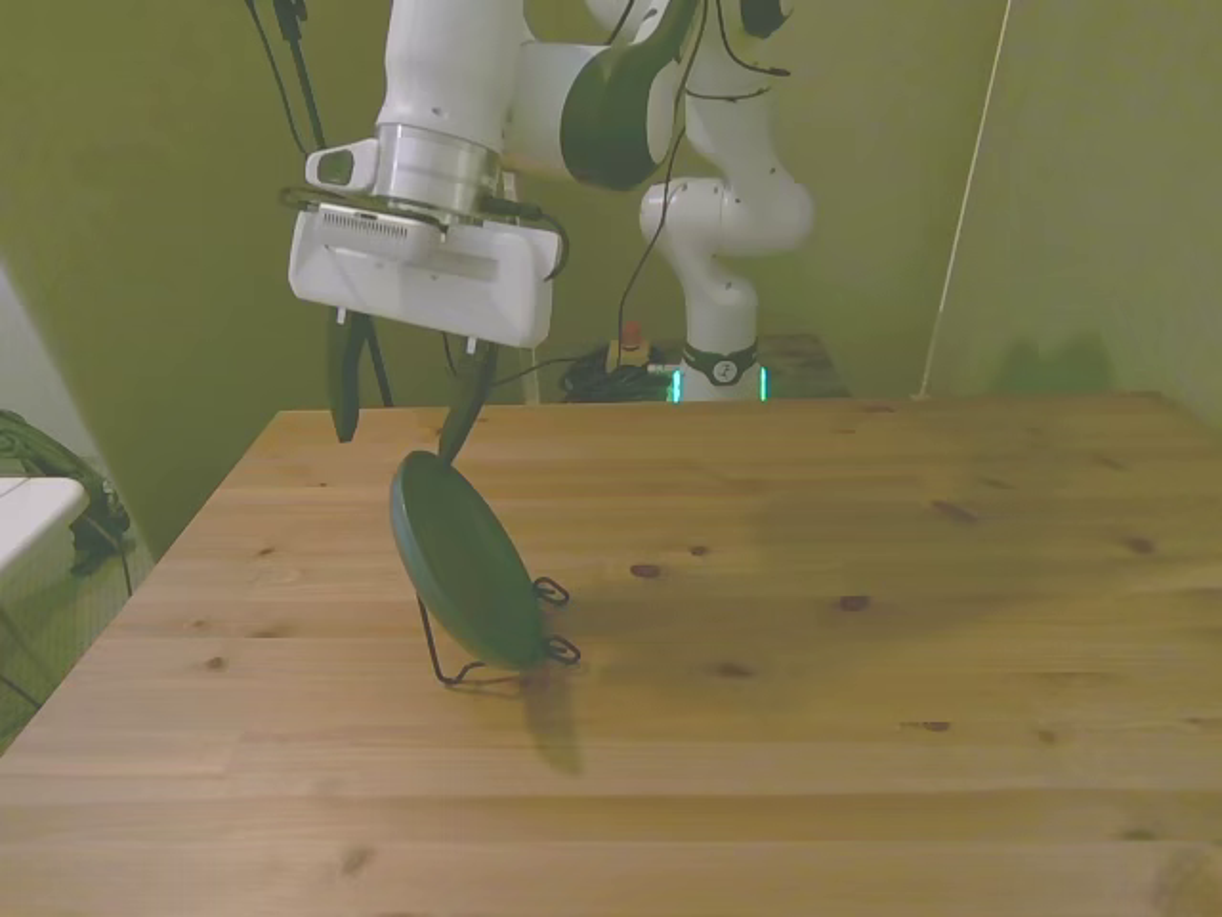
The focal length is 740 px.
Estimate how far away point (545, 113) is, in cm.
52.8
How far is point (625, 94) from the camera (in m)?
0.51
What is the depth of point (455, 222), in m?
0.50
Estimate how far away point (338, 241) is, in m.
0.53
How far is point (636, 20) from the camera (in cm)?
65.5
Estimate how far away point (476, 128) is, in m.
0.49
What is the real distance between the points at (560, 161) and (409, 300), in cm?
15.3
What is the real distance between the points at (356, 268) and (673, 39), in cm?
29.1
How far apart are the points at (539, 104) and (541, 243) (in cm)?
11.0
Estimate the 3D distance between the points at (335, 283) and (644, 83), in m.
0.26
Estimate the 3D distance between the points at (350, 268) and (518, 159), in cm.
15.2
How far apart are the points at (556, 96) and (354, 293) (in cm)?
20.0
